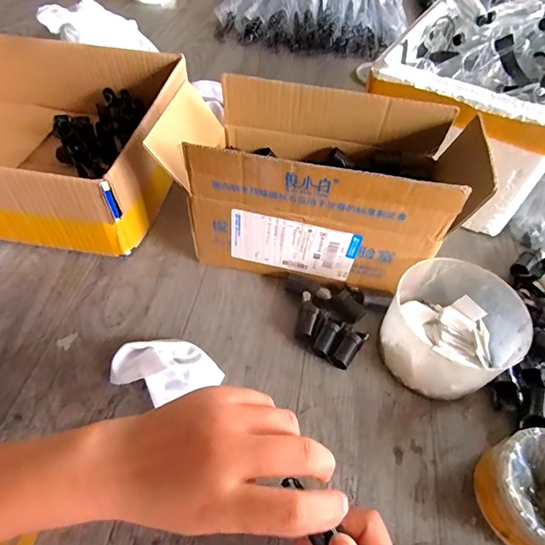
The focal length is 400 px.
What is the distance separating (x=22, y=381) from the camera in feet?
1.205

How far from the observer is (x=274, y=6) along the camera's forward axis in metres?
0.837

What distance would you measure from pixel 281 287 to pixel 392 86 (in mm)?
255

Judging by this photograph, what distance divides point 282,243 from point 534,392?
0.277 metres

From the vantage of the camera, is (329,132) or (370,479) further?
(329,132)

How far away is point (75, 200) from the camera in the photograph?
0.393 m

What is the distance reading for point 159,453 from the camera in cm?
22.2

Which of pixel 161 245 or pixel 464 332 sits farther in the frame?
pixel 161 245

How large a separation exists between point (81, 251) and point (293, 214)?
26.2cm

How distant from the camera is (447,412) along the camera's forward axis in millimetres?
370

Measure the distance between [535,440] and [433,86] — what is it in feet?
1.155

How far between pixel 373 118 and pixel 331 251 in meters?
0.145

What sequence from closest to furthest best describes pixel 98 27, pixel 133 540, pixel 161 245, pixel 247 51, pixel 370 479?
pixel 133 540
pixel 370 479
pixel 161 245
pixel 98 27
pixel 247 51

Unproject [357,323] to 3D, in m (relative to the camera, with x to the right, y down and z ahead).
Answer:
(0.091, 0.054, 0.422)

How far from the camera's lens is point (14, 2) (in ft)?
2.740

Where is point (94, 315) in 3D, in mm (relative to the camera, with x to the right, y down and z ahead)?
(-186, 45, 414)

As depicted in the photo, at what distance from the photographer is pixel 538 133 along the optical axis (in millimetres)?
400

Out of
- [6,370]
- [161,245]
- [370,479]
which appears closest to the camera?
[370,479]

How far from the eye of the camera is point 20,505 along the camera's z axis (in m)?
0.222

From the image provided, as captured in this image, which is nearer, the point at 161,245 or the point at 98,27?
the point at 161,245

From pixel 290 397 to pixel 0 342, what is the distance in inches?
11.41

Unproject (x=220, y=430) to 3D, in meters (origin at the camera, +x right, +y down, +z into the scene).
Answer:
(-0.028, 0.086, 0.216)

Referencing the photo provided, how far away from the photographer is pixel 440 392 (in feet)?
1.197
